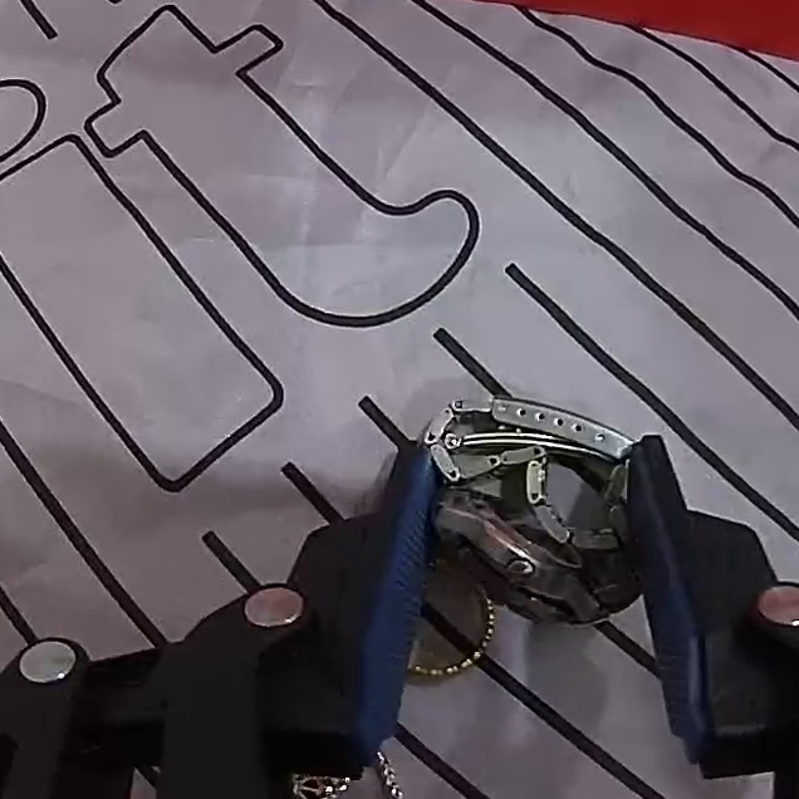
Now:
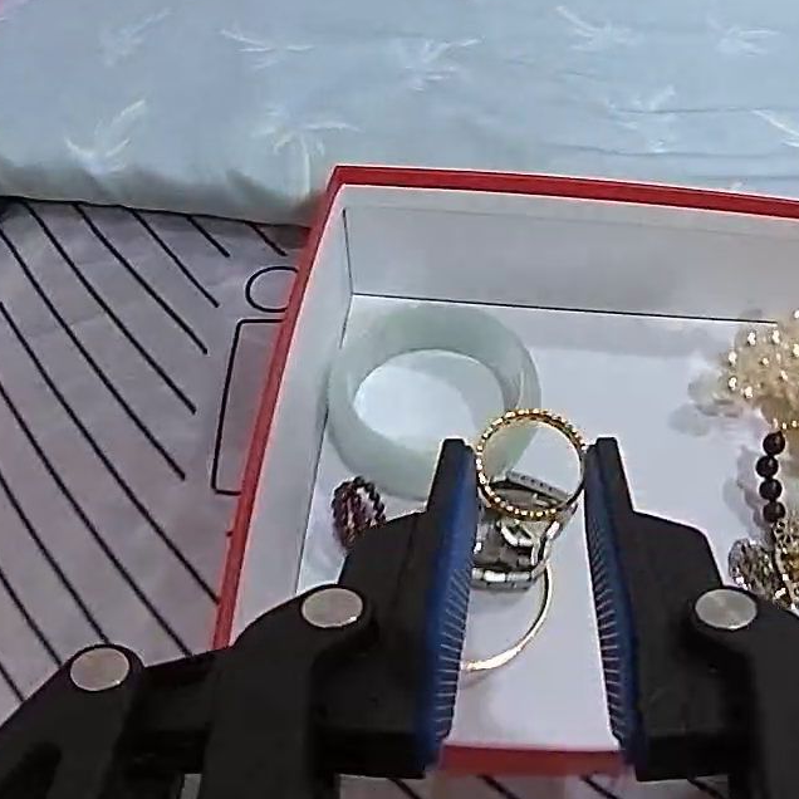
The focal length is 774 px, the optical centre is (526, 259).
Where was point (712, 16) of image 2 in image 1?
out of view
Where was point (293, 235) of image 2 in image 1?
out of view
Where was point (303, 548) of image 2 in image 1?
out of view
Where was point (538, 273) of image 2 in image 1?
out of view
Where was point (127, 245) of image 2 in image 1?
out of view
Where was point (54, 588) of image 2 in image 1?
out of view
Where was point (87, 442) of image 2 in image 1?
out of view
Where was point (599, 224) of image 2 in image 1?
out of view
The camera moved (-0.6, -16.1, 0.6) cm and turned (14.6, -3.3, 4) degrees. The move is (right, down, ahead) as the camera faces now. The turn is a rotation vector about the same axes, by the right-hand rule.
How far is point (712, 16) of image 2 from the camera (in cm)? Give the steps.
Same point in image 1: out of view, so can't triangulate
Depth ≈ 42.4 cm
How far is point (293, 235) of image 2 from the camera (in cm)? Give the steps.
Same point in image 1: out of view, so can't triangulate
Depth ≈ 31.8 cm
